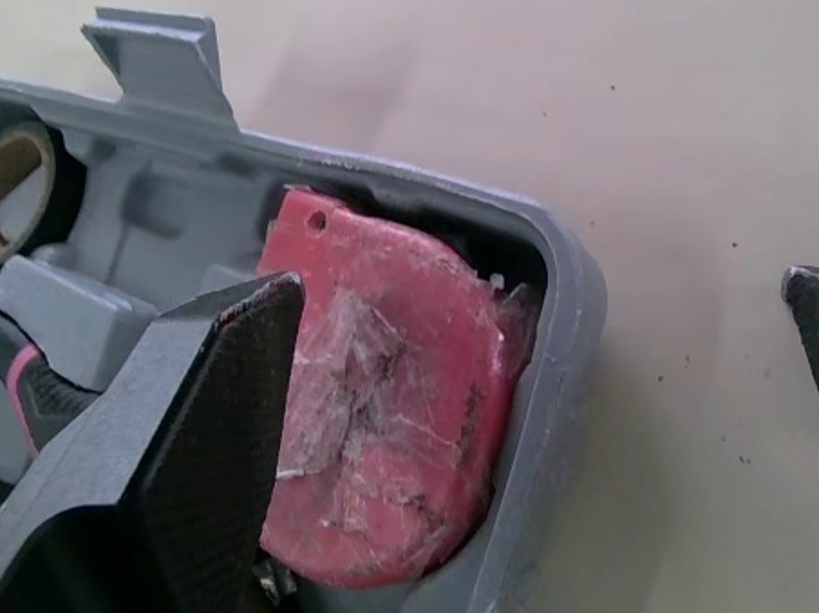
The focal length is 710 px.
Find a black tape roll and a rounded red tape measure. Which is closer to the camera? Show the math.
Black tape roll: pixel (8, 181), depth ≈ 19.6 cm
Rounded red tape measure: pixel (384, 402), depth ≈ 10.2 cm
Depths: 10.2 < 19.6
Closer to the camera: rounded red tape measure
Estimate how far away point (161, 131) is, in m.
0.148
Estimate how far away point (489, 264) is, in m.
0.110
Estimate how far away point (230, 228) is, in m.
0.146
